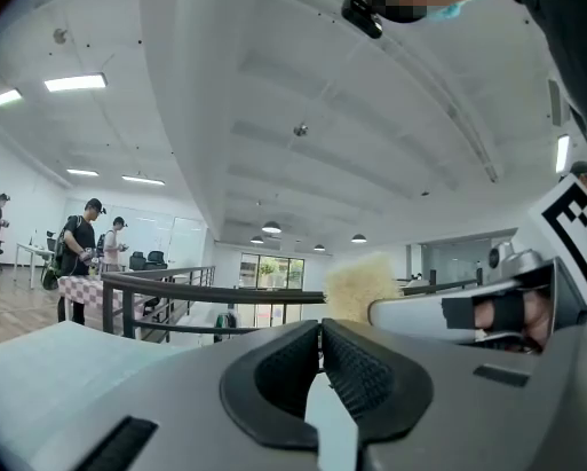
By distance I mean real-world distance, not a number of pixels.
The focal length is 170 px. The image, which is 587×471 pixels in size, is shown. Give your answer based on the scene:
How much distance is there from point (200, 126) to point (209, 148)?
2.045 ft

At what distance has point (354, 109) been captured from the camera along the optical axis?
216.2 cm

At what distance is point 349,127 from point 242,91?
5.870 feet

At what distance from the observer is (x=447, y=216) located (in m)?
3.530

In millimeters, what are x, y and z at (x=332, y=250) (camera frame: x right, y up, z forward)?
(1455, -562, 6314)

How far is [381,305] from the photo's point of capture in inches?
4.35

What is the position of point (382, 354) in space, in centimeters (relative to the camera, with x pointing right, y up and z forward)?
(3.6, -5.1, 5.7)

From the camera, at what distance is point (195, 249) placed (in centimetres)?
435.6

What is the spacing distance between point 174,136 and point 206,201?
163.4 centimetres

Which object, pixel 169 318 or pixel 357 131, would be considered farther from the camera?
pixel 357 131

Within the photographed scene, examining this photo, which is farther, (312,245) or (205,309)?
(312,245)

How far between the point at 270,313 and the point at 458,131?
726.6 cm

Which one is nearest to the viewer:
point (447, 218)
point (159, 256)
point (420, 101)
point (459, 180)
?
point (420, 101)

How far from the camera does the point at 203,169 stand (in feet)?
7.105

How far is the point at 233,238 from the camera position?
622.3 cm

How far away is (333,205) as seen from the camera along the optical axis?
5.196 m

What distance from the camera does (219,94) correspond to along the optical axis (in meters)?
1.639

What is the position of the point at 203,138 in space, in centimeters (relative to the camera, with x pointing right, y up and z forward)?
(-105.9, 110.2, 175.2)

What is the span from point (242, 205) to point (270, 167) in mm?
2132

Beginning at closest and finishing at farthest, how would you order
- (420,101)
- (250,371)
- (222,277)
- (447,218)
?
(250,371)
(420,101)
(447,218)
(222,277)

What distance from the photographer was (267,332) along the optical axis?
8.7 centimetres

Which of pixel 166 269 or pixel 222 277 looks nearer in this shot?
pixel 166 269

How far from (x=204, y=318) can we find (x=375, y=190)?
5.088 meters
